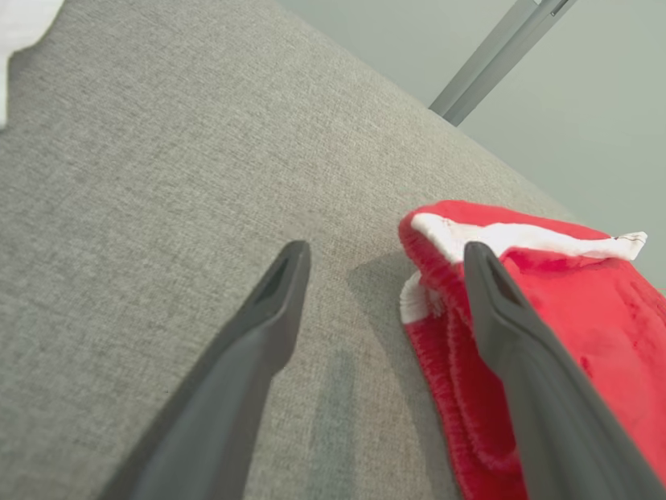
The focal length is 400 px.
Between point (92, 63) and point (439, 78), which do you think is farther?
point (439, 78)

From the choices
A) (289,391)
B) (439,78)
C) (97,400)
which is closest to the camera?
(97,400)

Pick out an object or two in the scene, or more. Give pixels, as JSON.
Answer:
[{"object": "shorts", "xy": [583, 334]}]

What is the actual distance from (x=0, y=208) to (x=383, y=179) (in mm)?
155

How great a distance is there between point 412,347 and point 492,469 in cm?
4.9

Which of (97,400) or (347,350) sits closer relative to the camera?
(97,400)

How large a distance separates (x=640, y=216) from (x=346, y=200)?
0.834 metres

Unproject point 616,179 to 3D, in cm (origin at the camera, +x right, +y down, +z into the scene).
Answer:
(54.3, -13.6, 68.9)

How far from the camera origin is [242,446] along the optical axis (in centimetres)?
7.1

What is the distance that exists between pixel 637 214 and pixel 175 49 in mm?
886

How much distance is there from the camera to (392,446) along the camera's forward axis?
0.428 feet

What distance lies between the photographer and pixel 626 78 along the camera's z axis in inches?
22.15

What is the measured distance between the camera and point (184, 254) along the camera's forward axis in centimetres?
13.2

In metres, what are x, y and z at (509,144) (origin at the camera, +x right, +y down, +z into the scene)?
(0.326, -0.195, 0.686)

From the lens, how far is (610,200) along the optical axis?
0.723 metres

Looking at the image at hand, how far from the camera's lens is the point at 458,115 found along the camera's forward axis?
666 mm

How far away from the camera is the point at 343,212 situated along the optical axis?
0.178m

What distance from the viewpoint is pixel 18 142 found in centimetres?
12.5
